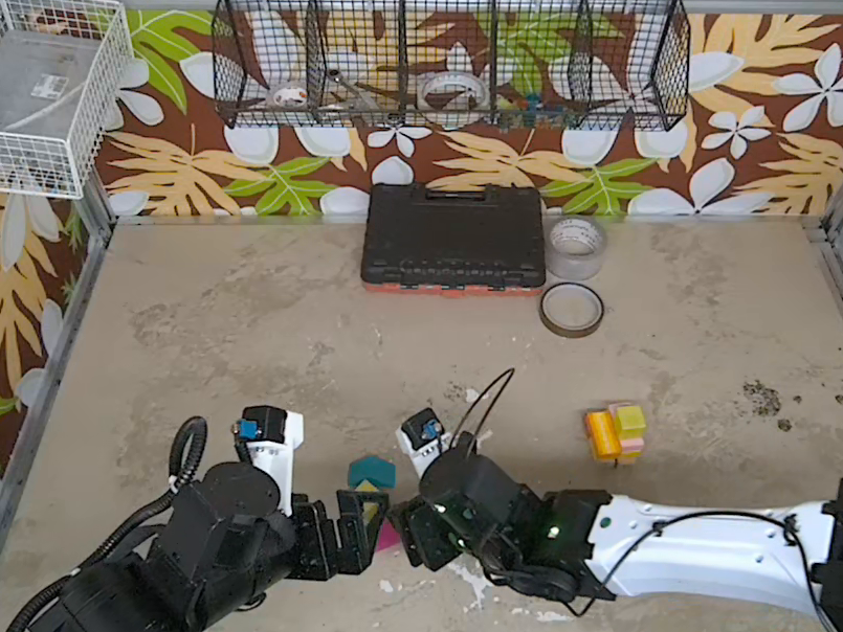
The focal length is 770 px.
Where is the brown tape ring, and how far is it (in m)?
(568, 310), 1.106 m
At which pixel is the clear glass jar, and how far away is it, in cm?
(574, 245), 118.7 cm
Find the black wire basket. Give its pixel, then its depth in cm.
(339, 44), 99.0 cm
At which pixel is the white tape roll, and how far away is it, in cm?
(448, 89), 100.3 cm
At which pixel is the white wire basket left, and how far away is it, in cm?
(16, 91), 87.1 cm
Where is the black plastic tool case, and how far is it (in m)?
(415, 238), 1.155 m
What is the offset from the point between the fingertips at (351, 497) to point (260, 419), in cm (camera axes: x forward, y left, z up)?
-8.6, 6.8, 8.8
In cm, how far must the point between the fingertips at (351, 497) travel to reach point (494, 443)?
30.1
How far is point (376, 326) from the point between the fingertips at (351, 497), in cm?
39.4
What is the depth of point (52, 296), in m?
1.121
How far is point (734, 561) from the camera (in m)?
0.509
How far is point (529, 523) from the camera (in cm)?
64.5
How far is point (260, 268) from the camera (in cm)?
117.2
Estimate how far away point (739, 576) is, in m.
0.508
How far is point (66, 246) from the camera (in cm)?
118.0
